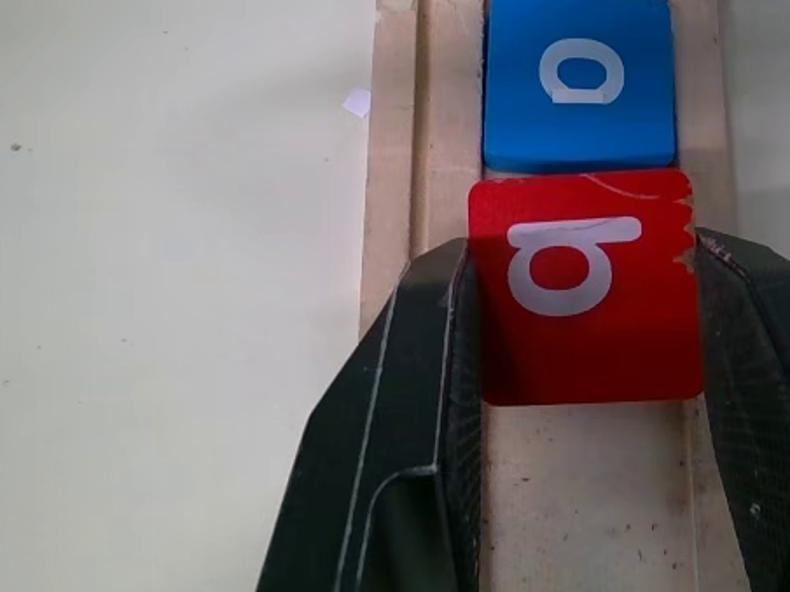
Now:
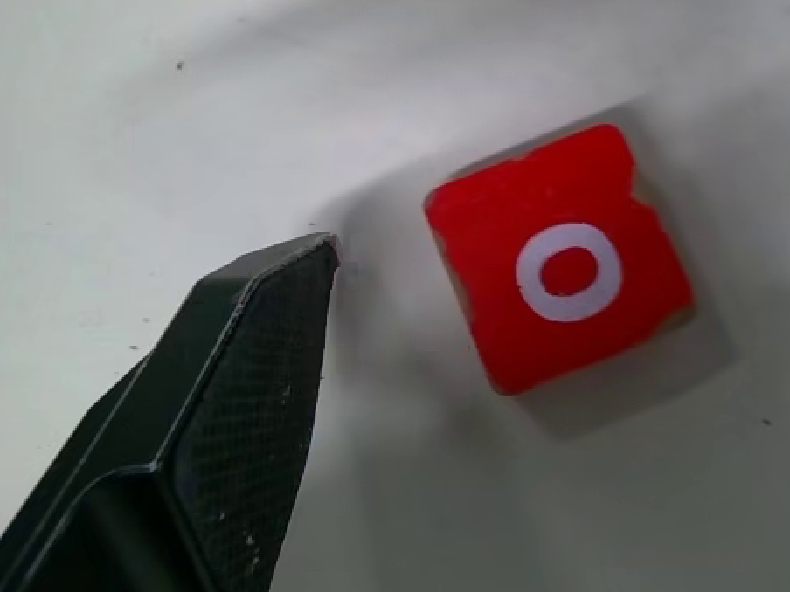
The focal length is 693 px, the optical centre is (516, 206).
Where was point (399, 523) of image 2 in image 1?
out of view
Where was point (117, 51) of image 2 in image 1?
out of view
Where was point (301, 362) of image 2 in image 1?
on the gripper
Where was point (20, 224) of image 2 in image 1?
out of view
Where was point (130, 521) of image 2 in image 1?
on the gripper
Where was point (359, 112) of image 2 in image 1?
out of view
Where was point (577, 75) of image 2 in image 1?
out of view
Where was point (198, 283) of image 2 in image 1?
on the gripper
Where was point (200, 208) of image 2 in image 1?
out of view
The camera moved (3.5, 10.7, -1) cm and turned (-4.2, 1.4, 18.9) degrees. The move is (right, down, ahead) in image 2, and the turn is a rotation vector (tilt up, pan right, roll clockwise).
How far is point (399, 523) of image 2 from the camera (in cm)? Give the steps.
In image 1: out of view, so can't triangulate
Estimated depth ≈ 10.7 cm
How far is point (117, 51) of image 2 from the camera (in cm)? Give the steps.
In image 1: out of view, so can't triangulate
Estimated depth ≈ 12.2 cm
